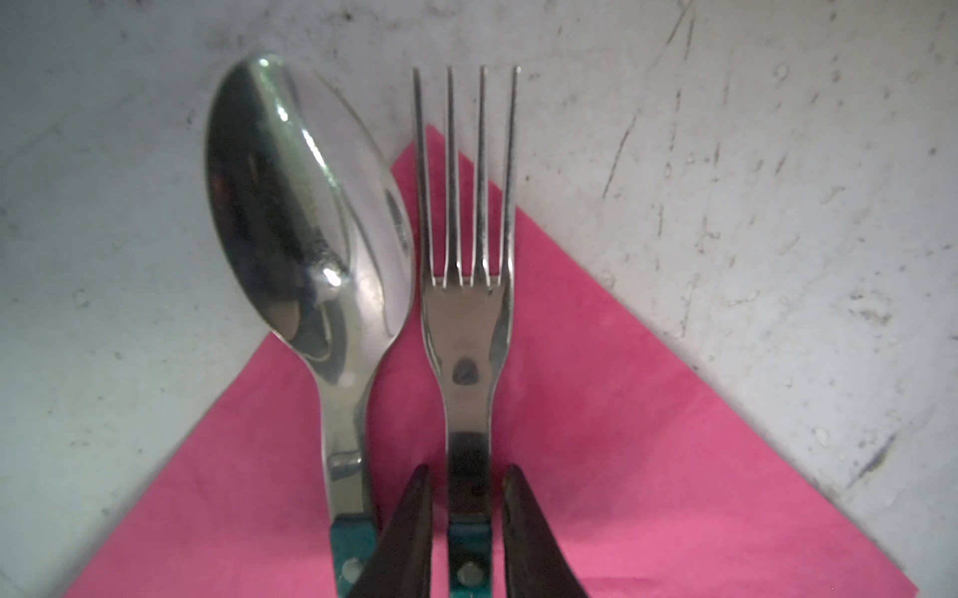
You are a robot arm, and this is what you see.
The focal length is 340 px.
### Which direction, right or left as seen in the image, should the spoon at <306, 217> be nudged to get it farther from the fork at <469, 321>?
left

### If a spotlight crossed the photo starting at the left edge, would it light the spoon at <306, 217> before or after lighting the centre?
before

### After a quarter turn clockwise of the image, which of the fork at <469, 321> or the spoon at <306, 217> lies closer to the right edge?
the spoon

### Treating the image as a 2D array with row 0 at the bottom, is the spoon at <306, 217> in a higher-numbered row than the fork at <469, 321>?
yes

